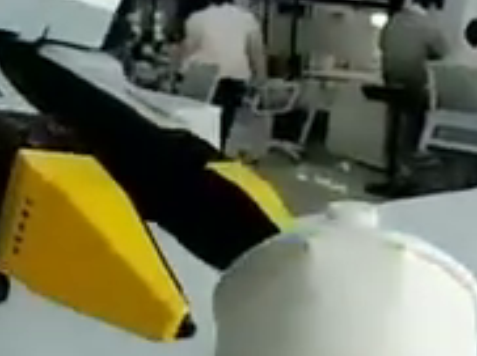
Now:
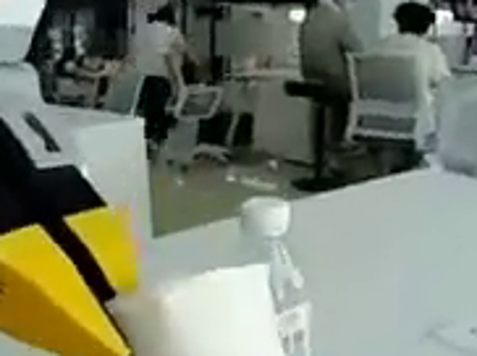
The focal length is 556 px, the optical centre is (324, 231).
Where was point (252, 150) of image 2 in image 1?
[326, 150]
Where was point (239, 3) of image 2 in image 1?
[321, 3]
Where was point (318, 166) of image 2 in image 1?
[391, 172]
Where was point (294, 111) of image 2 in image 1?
[370, 114]
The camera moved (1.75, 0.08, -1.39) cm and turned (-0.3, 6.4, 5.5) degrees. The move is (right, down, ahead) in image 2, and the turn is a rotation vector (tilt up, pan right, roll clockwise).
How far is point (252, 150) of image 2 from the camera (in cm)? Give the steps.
Match in image 1: (326, 150)
Lens distortion: small
With the camera's turn undone = (326, 150) rotated by (0.3, -6.4, -5.5) degrees = (256, 150)
Shift in x = 256 - 252 = 4 px, too small to triangulate
Estimated depth ≈ 461.5 cm
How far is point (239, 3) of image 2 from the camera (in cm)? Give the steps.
Match in image 1: (321, 3)
Lens distortion: too large to triangulate
Estimated depth ≈ 536.2 cm
